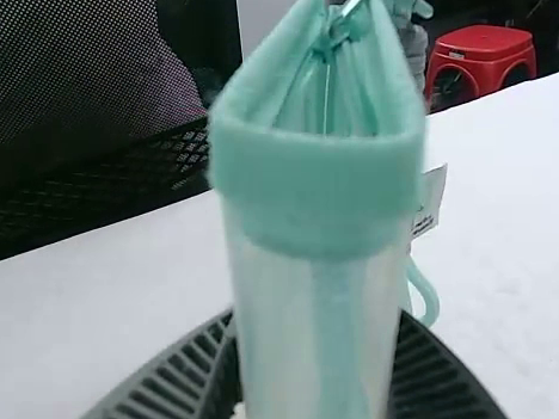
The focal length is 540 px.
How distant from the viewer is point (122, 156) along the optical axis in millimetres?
698

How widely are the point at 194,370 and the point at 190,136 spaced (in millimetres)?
636

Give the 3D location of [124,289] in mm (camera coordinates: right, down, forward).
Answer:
(-111, 57, 387)

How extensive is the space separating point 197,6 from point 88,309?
39.7 cm

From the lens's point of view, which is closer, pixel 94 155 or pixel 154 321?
pixel 154 321

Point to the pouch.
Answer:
[318,198]

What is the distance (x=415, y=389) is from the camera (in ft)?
0.324

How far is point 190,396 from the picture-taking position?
0.318 ft

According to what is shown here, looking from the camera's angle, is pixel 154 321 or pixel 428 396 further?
pixel 154 321

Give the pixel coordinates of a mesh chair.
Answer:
[55, 55]

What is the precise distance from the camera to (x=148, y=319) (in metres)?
0.355

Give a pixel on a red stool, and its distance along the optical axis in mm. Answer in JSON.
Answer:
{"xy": [490, 55], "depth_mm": 1793}

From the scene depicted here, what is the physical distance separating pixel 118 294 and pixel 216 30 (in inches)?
15.26

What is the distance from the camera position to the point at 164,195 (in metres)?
0.731

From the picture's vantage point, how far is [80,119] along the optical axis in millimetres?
656

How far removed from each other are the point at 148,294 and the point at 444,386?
12.00 inches

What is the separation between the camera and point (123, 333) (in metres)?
0.347

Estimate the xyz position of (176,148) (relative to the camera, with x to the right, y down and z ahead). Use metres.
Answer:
(-0.137, -0.081, 0.717)

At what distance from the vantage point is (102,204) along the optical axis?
0.704m
